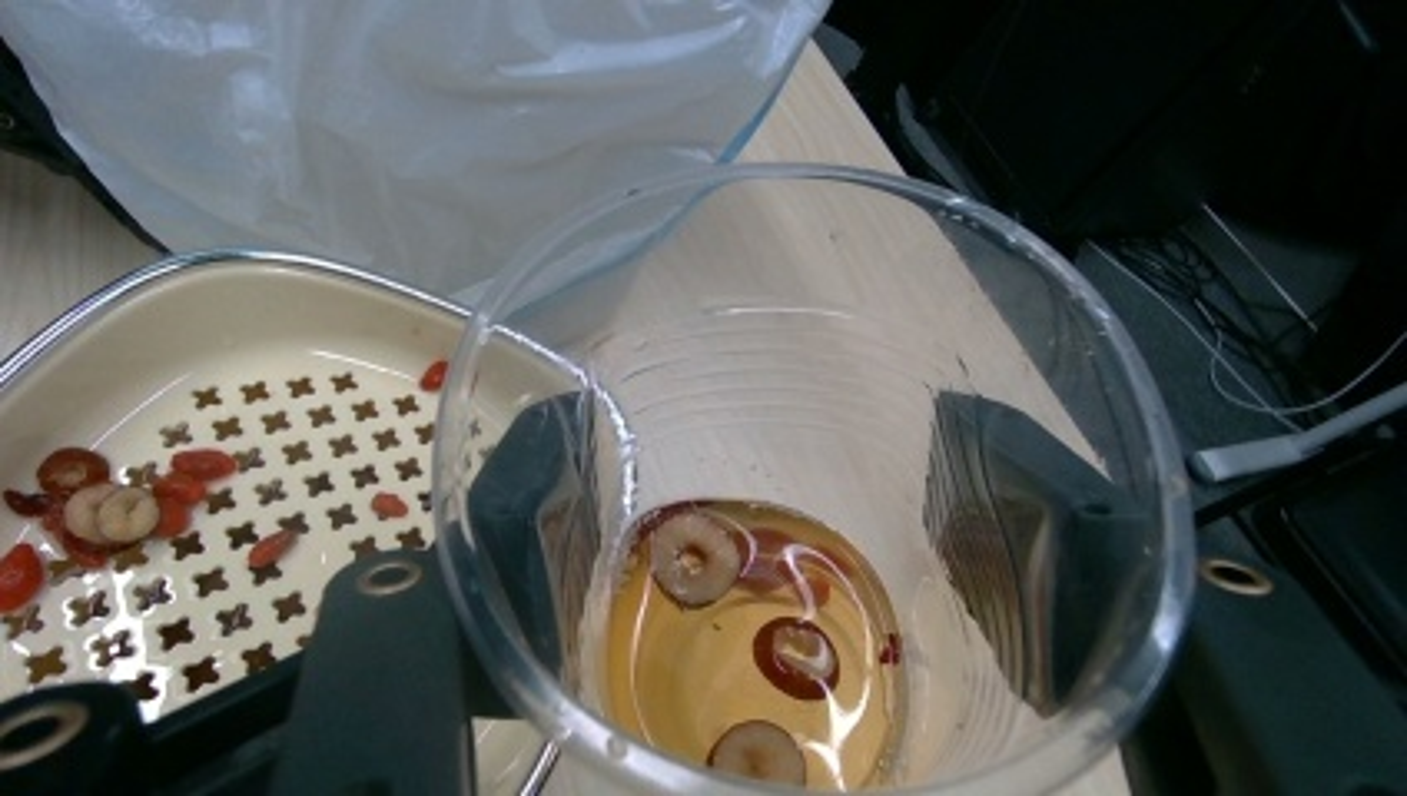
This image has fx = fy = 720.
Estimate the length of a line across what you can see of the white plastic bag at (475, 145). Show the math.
Actual size ~ 19.9 cm
Opposite edges: (74, 145), (738, 145)
Size in pixels = 738 - 74 = 664 px
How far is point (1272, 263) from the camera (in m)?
1.959
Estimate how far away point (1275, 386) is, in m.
1.820
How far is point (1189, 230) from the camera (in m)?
2.097
